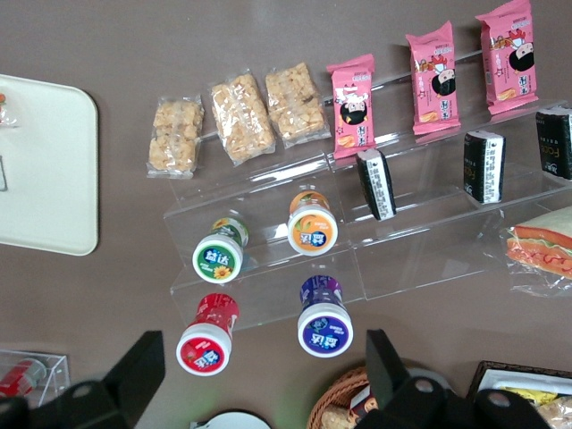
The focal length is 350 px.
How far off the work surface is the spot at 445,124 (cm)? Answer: 6.0
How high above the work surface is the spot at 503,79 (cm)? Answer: 5.1
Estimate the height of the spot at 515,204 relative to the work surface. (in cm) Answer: 13.9
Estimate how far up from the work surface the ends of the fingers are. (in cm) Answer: 38.8
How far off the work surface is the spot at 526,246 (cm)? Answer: 16.6
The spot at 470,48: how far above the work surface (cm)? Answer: 0.0
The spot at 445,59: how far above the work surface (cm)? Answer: 6.3
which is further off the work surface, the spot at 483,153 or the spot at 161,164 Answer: spot at 483,153
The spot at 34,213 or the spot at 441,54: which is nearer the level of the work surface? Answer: spot at 34,213
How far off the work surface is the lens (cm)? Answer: 52.0
